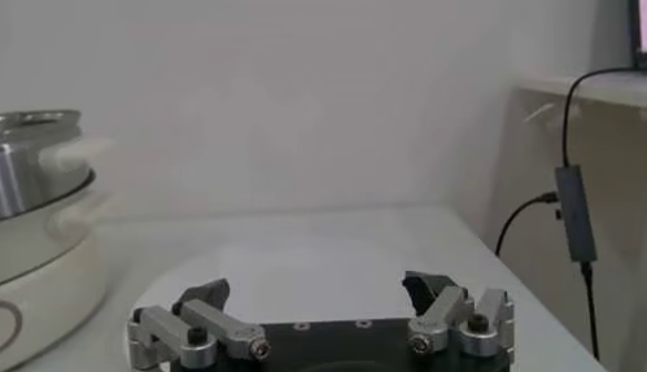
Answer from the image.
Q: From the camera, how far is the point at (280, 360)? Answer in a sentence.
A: The distance between the lens and the point at (280, 360) is 14.2cm.
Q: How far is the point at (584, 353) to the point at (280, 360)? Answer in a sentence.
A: Taking depth into account, the point at (584, 353) and the point at (280, 360) are 36.0cm apart.
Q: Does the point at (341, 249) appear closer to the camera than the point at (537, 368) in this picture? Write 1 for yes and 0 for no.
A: 0
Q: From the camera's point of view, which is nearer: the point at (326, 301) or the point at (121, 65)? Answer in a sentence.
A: Checking the point at (326, 301) against the point at (121, 65), the one with less depth is the point at (326, 301).
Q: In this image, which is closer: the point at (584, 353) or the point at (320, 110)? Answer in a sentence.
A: Of the point at (584, 353) and the point at (320, 110), the shallower in depth is the point at (584, 353).
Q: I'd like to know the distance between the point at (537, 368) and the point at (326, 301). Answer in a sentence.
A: The point at (537, 368) and the point at (326, 301) sit about 20.6cm from each other.
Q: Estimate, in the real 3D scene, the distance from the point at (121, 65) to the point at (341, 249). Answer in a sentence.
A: The distance of the point at (121, 65) from the point at (341, 249) is about 44.8cm.
